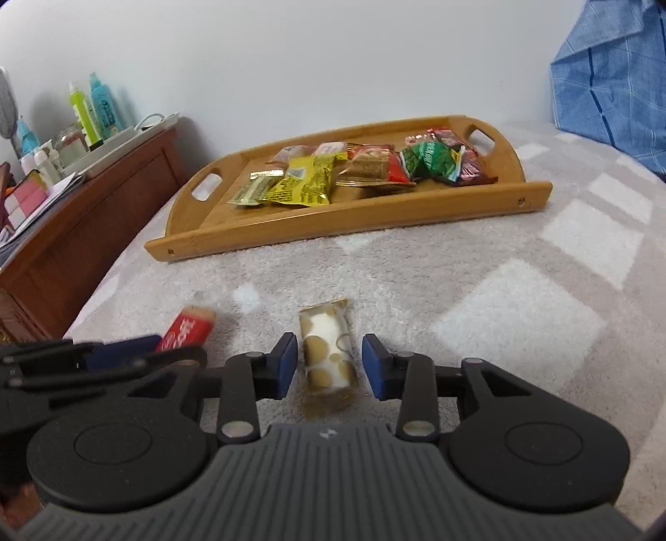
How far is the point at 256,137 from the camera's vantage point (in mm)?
630

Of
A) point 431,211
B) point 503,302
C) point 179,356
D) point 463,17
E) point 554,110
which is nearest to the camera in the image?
point 179,356

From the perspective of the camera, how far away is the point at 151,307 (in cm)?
24.9

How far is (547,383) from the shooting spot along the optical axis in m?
0.124

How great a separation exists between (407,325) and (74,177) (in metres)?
0.527

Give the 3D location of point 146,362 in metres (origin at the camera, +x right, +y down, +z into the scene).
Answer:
(-0.085, 0.045, 0.121)

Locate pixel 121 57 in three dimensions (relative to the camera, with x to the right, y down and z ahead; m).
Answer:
(-0.503, -0.502, 0.495)

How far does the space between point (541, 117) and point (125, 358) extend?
2.499 feet

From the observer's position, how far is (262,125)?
61.0 cm

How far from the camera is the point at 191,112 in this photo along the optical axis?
0.599 m

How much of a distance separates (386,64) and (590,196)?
44.0 centimetres

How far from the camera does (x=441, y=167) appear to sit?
0.834 feet

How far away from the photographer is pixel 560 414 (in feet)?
0.168

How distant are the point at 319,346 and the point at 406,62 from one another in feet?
1.852

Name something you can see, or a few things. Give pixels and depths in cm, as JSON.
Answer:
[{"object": "white-and-gold snack", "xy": [328, 358], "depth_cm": 13.9}]

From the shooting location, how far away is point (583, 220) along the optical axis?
0.662 ft

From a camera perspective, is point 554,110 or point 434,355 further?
point 554,110

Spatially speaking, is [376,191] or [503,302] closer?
[503,302]
